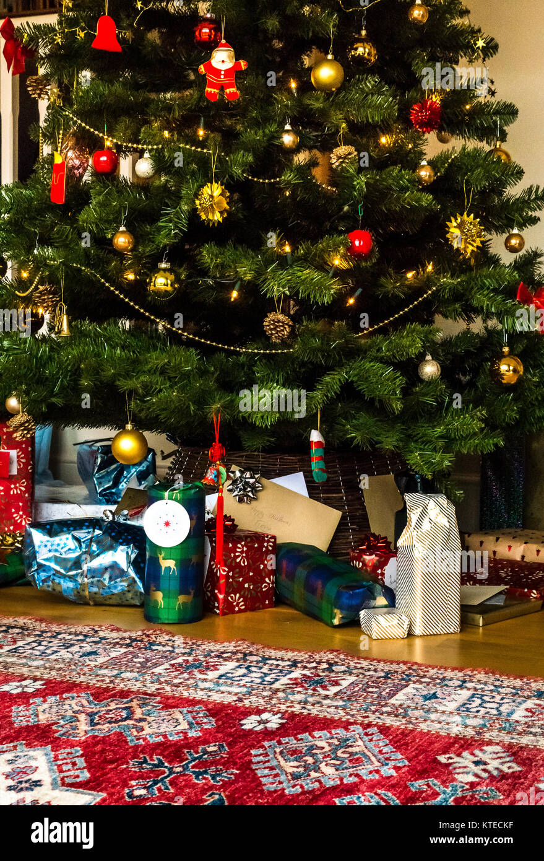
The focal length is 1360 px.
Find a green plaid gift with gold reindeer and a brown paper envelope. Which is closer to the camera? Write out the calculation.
Green plaid gift with gold reindeer: pixel (176, 558), depth ~ 234.5 cm
Brown paper envelope: pixel (284, 515), depth ~ 263.1 cm
Depths: 234.5 < 263.1
Answer: green plaid gift with gold reindeer
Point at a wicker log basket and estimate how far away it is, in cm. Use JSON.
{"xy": [323, 492], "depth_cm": 264.4}
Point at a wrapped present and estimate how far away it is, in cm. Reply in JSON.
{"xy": [429, 565], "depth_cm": 232.9}
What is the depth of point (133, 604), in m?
2.488
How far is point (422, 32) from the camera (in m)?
2.693
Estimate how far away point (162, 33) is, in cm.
275.0
